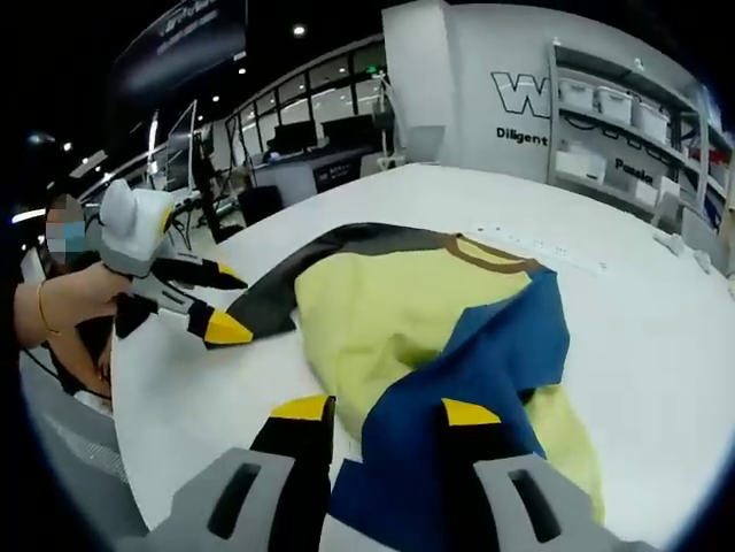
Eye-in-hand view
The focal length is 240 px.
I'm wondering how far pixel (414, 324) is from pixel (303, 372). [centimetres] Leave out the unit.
10.5
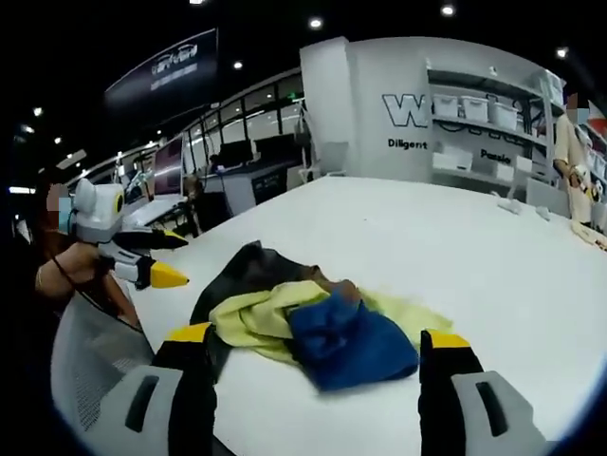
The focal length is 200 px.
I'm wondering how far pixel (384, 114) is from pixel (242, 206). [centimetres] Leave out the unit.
220.6
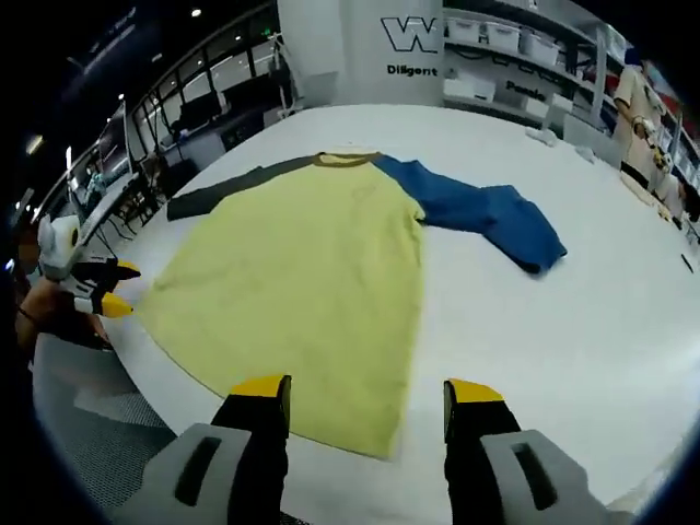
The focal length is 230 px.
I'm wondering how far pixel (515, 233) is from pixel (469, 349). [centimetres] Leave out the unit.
16.6
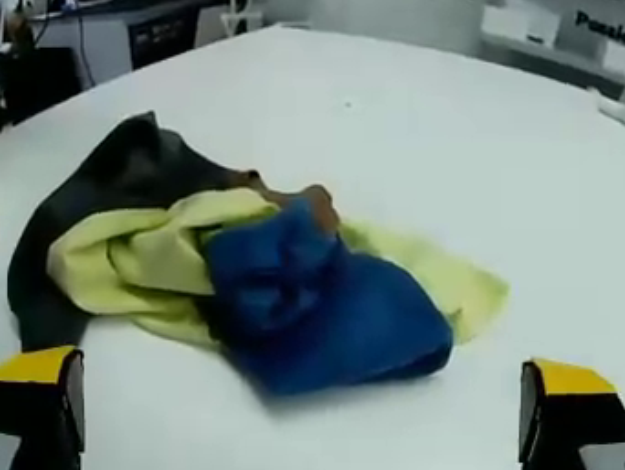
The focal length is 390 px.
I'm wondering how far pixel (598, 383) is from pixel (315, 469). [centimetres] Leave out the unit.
15.3
